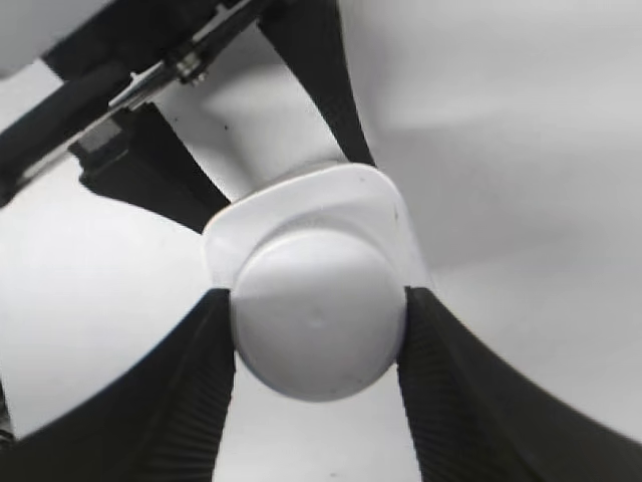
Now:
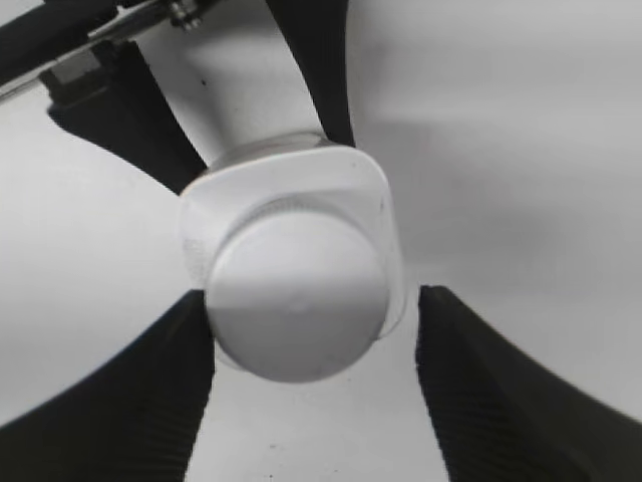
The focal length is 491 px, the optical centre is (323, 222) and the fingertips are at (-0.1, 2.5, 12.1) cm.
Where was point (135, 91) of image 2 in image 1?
[157, 149]
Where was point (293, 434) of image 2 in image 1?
[350, 461]
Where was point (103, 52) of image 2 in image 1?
[123, 118]
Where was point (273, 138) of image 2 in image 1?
[295, 169]
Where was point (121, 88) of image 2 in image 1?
[141, 149]
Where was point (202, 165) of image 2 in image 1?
[226, 204]
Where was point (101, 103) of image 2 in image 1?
[125, 164]
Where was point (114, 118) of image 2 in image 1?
[139, 177]
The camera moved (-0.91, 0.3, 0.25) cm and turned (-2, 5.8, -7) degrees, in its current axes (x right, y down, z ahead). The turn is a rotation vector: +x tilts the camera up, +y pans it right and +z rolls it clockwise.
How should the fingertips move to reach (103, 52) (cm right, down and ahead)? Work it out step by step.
Same point in image 1: (123, 118)
Lens distortion: small
Corrected for the turn = (123, 118) rotated by (2, -5.8, 7) degrees = (77, 66)
Disparity in x = 77 - 103 = -26 px
Pixels from centre = 77 - 323 = -246 px
Depth = (focal length * move right - pixels from centre * move ahead) / disparity = (491 * (-0.91) - (-246) * 0.25) / (-26) = (-446.81 - (-61.5)) / (-26) = -385.31 / (-26) = 14.8 cm
Right of the camera = (x - centre x) * depth / focal length = (103 - 323) * 14.8 / 491 = -6.6 cm
Down from the camera = (y - centre y) * depth / focal length = (52 - 222) * 14.8 / 491 = -5.1 cm
From the fingertips = (right, down, depth) - fingertips = (-6.6, -5.1, 14.8) - (-0.1, 2.5, 12.1) = (-6.5, -7.6, 2.7) cm
Between the fingers? no
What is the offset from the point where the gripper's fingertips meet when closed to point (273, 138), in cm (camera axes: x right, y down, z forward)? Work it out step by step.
Same point in image 1: (295, 169)
Lens distortion: small
Corrected for the turn = (295, 169) rotated by (2, -5.8, 7) degrees = (252, 145)
Disparity in x = 252 - 273 = -21 px
Pixels from centre = 252 - 323 = -71 px
Depth = (focal length * move right - pixels from centre * move ahead) / disparity = (491 * (-0.91) - (-71) * 0.25) / (-21) = (-446.81 - (-17.75)) / (-21) = -429.06 / (-21) = 20.4 cm
Right of the camera = (x - centre x) * depth / focal length = (273 - 323) * 20.4 / 491 = -2.1 cm
Down from the camera = (y - centre y) * depth / focal length = (138 - 222) * 20.4 / 491 = -3.5 cm
From the fingertips = (right, down, depth) - fingertips = (-2.1, -3.5, 20.4) - (-0.1, 2.5, 12.1) = (-2.0, -6.0, 8.3) cm
Between the fingers? no
